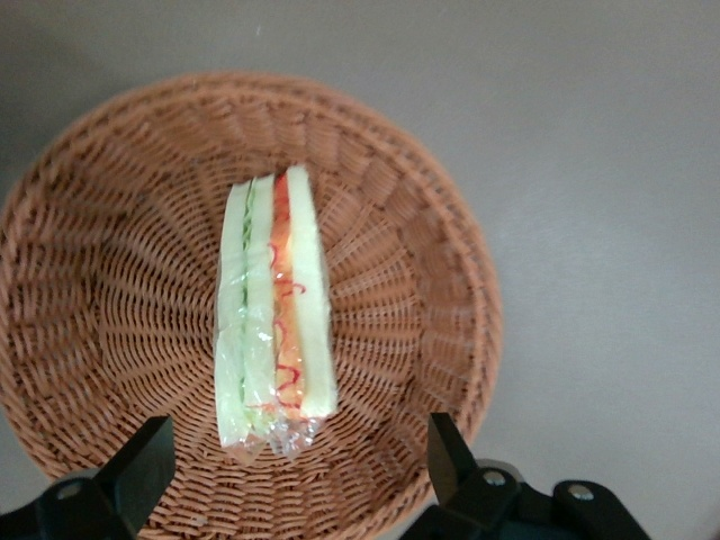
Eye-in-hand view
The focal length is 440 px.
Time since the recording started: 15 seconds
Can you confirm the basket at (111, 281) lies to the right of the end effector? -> No
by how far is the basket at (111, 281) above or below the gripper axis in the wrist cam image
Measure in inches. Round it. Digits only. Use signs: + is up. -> 1
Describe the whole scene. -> A round woven brown basket sits on a plain grey surface, seen from above. Inside it is what looks like a sandwich in clear wrapping, with white layers and green and orange-red fillings. Two black gripper fingers reach in from the bottom of the view.
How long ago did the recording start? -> 15 seconds ago
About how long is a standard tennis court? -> A standard tennis court is about 23.8 metres (78 feet) long.
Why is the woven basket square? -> It isn't square; it's round.
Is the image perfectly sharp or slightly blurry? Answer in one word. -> Blurry
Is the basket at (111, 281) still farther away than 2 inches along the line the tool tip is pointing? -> Yes
